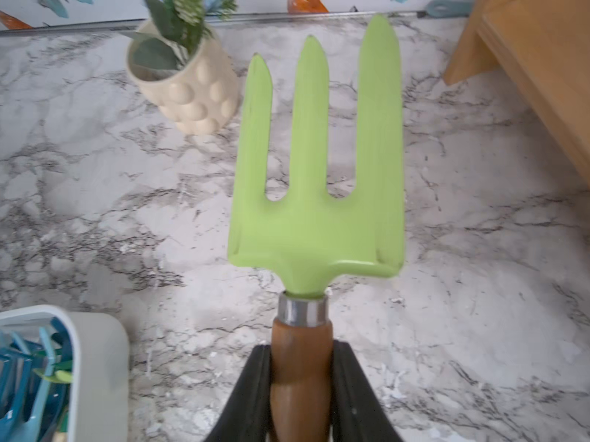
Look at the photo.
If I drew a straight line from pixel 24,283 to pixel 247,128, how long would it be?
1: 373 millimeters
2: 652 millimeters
1

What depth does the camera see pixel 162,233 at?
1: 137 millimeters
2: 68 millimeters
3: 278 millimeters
3

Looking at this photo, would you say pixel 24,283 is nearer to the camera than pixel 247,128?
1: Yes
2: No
2

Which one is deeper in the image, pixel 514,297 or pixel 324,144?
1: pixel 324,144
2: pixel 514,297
2

